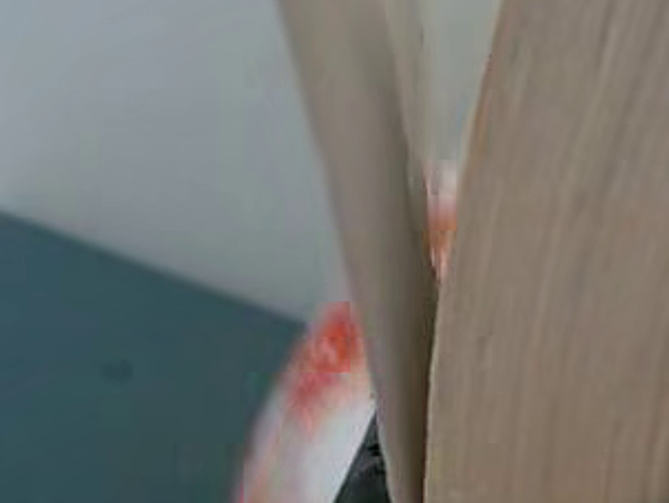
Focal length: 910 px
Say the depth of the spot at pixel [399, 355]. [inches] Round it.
Maybe 3 inches.
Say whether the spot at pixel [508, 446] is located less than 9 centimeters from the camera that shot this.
Yes.
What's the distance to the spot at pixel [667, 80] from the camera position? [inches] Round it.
It's about 2 inches away.
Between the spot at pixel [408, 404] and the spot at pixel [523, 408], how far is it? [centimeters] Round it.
roughly 1 centimeter
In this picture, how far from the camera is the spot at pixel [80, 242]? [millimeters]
Looks like 1025 millimeters.
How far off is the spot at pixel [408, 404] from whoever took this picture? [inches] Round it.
Its depth is about 3 inches.
